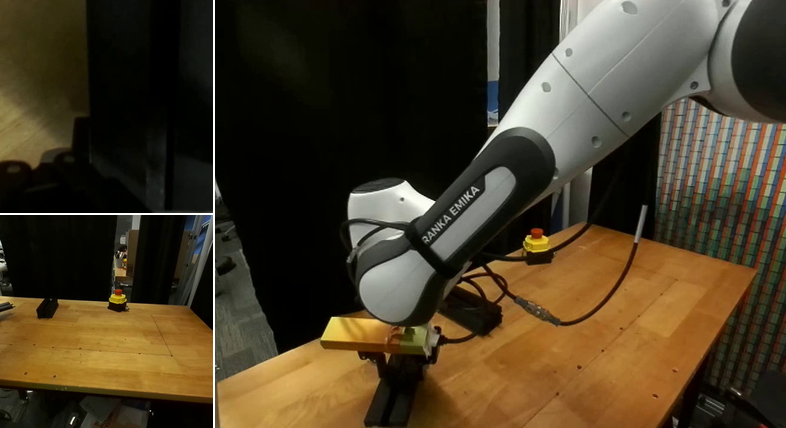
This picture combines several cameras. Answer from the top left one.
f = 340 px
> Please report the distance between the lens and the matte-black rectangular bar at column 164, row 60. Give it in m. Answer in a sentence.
Seen from the camera, the matte-black rectangular bar at column 164, row 60 lies at a depth of 0.159 m.
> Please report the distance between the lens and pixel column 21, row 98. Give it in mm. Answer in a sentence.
Measured from the camera, pixel column 21, row 98 is 188 mm away.
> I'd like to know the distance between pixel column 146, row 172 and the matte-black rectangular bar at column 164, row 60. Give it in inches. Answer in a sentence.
The Euclidean distance from pixel column 146, row 172 to the matte-black rectangular bar at column 164, row 60 measures 2.1 in.
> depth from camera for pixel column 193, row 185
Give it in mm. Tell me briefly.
Pixel column 193, row 185 sits 166 mm from the camera.
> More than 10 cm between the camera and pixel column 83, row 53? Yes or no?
Yes.
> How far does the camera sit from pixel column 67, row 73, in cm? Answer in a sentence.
From the lens, pixel column 67, row 73 is about 18.5 cm away.
